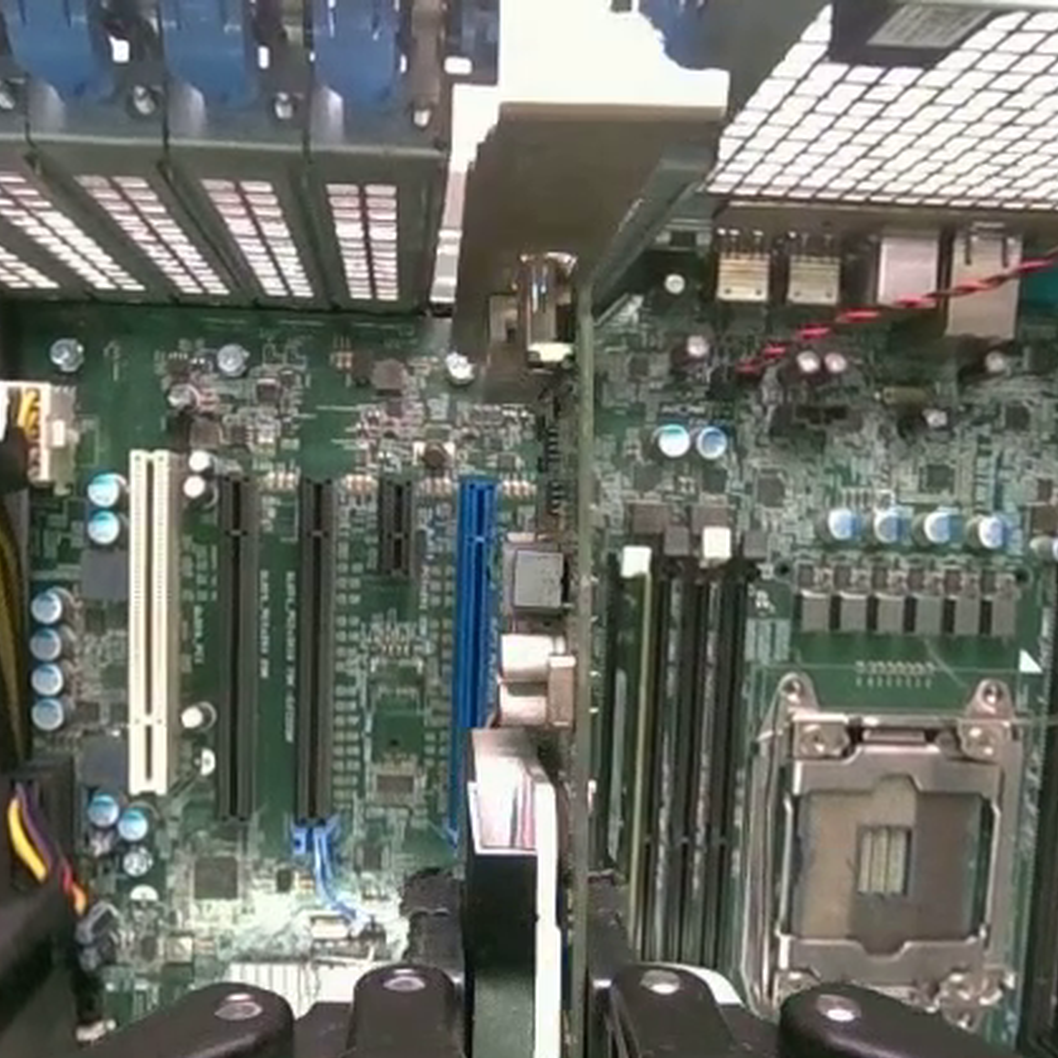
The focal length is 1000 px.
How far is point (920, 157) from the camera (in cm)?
19.3
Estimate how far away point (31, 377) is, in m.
0.250
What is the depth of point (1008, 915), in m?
0.275
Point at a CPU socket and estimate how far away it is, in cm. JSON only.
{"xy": [879, 832], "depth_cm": 26.9}
